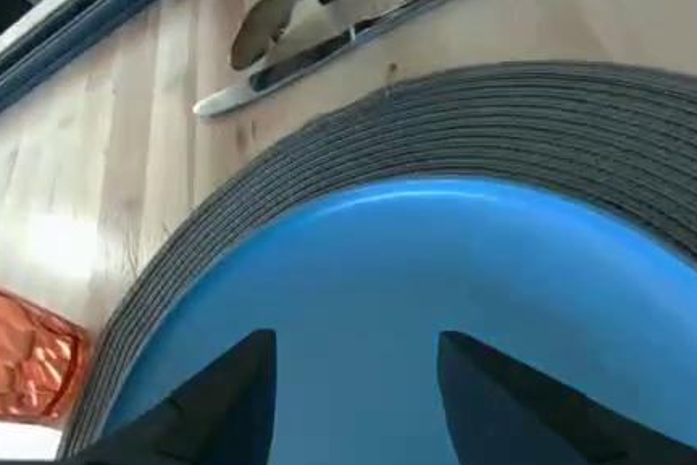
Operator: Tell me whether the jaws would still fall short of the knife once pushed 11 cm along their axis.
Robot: Yes
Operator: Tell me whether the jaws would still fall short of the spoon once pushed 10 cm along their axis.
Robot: Yes
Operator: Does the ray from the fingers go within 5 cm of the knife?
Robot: No
